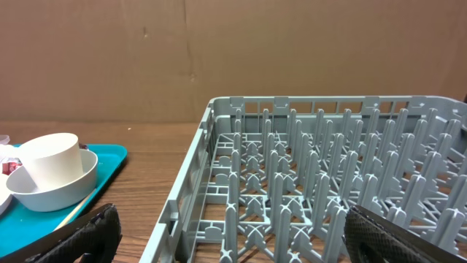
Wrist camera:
Which is closer to the gripper's fingertips, the cup at (49, 154) or the dish rack at (278, 178)?
Answer:
the dish rack
